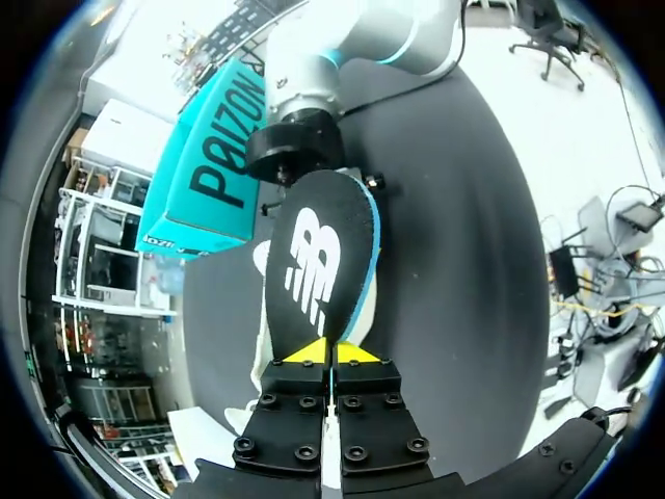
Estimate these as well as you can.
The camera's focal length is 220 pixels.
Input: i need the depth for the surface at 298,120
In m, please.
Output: The camera is 0.187 m from the surface at 298,120.
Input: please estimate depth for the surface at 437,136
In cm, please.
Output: Its depth is about 21.9 cm.
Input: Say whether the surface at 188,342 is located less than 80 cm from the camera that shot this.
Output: Yep
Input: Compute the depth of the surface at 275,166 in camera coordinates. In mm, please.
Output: Looks like 177 mm.
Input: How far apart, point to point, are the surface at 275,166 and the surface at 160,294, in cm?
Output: About 280.2 cm apart.
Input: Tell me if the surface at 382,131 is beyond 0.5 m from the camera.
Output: Nope
